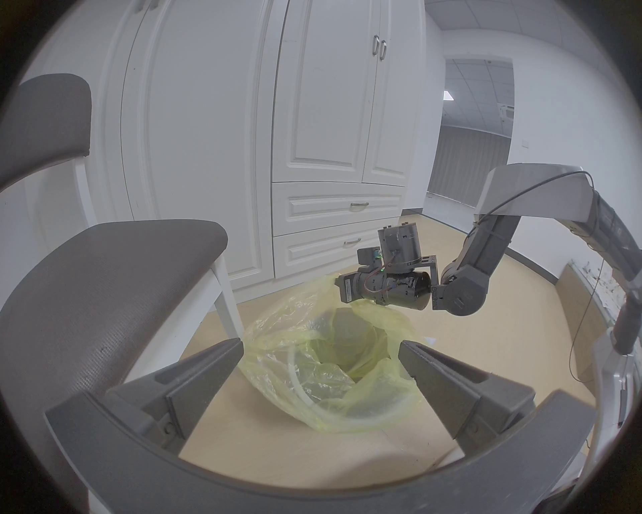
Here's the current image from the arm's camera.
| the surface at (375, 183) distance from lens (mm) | 748 |
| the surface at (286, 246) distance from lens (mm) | 635 |
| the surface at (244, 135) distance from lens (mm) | 379 |
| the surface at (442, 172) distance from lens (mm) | 4634 |
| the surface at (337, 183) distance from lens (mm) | 630 |
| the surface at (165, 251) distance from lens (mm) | 130 |
